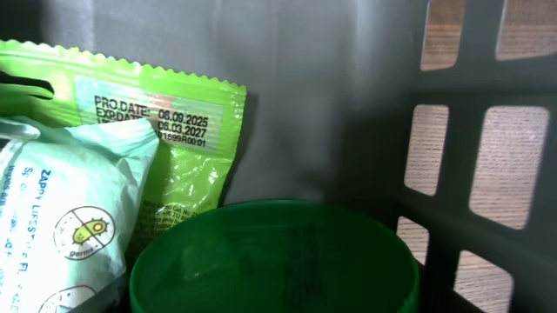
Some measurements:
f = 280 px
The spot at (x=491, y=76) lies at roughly 0.15 meters from the camera.
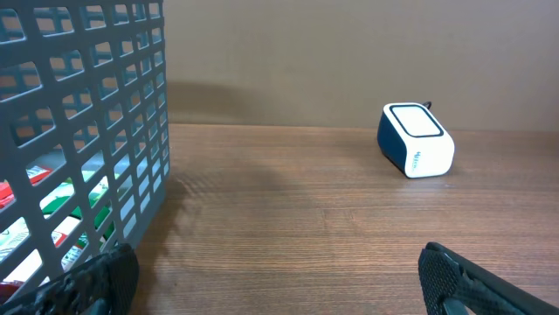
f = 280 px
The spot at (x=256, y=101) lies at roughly 0.61 meters from the camera.
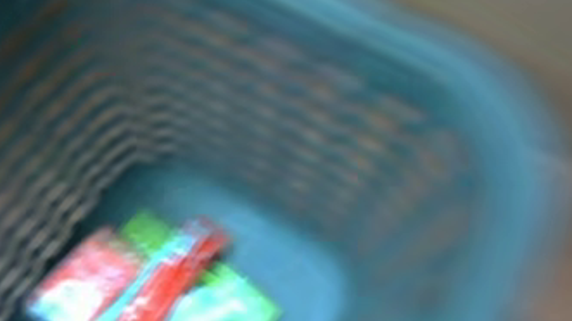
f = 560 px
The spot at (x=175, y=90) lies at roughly 0.38 meters from the camera.
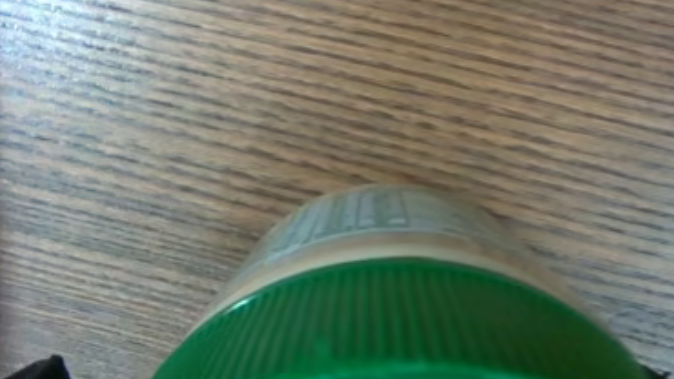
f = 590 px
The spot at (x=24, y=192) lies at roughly 0.13 meters from the camera.
